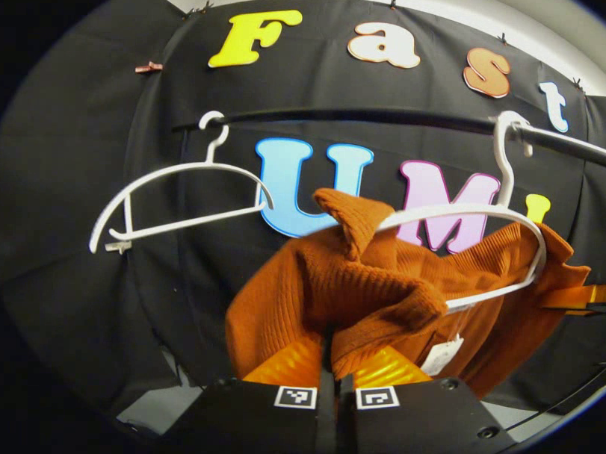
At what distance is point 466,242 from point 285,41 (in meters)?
0.99

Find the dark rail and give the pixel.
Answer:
(577, 145)

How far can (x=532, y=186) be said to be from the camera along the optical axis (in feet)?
1.78

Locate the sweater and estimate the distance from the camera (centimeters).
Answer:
(376, 294), 10.7 centimeters

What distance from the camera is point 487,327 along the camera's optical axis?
0.21m

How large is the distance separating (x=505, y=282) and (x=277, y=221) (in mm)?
577

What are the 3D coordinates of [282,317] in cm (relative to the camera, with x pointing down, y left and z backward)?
(5.6, 1.2, -12.2)

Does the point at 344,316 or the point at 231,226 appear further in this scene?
the point at 231,226

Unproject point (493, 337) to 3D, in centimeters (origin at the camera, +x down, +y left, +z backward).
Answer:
(18.4, -25.6, -21.9)

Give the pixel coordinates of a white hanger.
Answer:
(506, 213)

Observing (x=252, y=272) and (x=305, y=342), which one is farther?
(x=252, y=272)

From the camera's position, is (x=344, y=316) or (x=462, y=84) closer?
(x=344, y=316)

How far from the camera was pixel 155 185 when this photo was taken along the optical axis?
0.71 metres

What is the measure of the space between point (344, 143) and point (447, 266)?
0.53 meters

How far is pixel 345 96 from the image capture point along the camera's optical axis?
617mm

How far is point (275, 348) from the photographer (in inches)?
4.52

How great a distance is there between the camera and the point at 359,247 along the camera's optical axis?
4.45 inches

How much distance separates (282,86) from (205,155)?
1.111 feet

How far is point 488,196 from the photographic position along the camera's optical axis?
57.5 centimetres

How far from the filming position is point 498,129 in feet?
0.39
